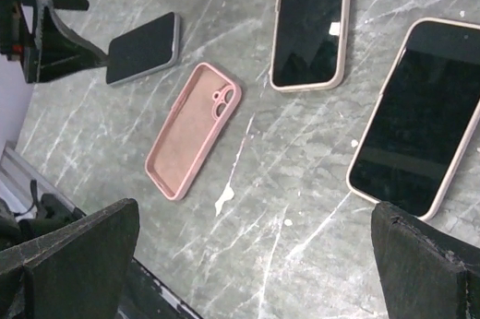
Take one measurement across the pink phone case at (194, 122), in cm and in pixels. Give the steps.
True size ≈ 15.4 cm
Edge pixels: (157, 186), (223, 74)
Size in pixels = √((223 − 157)² + (186 − 74)²) = 130 px
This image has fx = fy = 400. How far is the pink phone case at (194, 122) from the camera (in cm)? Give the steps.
Depth = focal length × true size / size in pixels = 400 × 15.4 / 130 = 47.4 cm
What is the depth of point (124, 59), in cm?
54.7
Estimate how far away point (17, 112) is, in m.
0.73
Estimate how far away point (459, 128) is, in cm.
28.7
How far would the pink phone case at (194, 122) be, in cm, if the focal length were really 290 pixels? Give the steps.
Depth = focal length × true size / size in pixels = 290 × 15.4 / 130 = 34.4 cm
